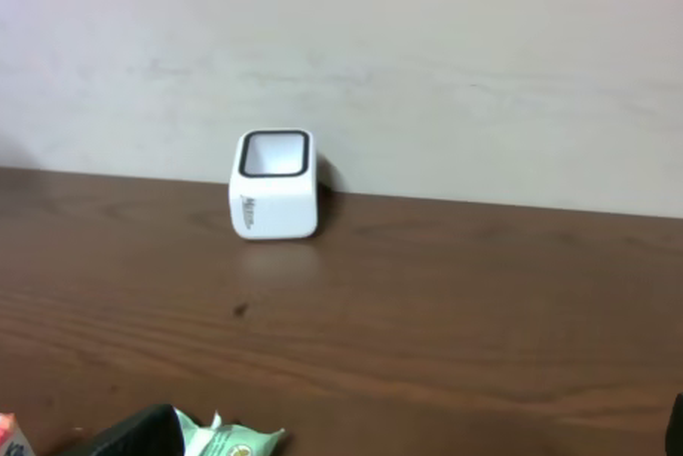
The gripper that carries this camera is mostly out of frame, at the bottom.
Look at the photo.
Along the approach direction, how far is the green packet @ (227, 453) past the fingertips, in centimeters? Round it. Leave out the unit. 12
How far do I shift left or right to line up with the white barcode scanner @ (273, 180), in centimeters? Round it. 15 left
The green packet @ (227, 453) is the target. How far do I shift sideways and vertically to align, in centimeters? Round it. 10 left; 13 down
fingertips to the white barcode scanner @ (273, 180), forward component along the gripper's axis only, in centimeters? Round it. Leave out the unit. 41
